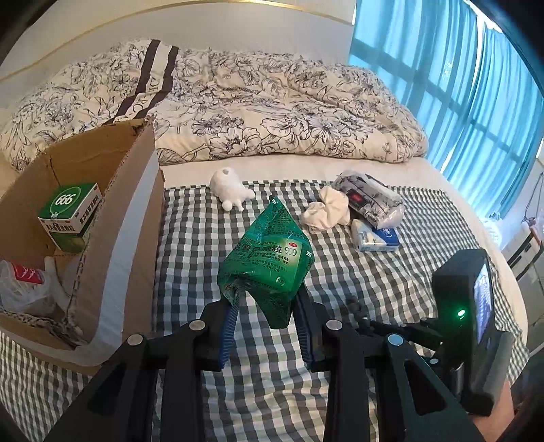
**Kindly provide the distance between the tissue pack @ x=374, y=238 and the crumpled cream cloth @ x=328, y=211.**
0.083 m

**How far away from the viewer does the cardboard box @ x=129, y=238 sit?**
0.144 m

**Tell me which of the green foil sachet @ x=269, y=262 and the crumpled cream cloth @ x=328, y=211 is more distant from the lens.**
the crumpled cream cloth

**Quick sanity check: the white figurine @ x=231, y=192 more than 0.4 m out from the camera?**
no

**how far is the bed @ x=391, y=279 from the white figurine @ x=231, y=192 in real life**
0.270 m

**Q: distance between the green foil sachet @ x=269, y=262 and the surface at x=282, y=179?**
0.323 m

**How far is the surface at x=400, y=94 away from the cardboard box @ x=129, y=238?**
1.818 m

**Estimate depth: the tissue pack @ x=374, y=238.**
0.285 m

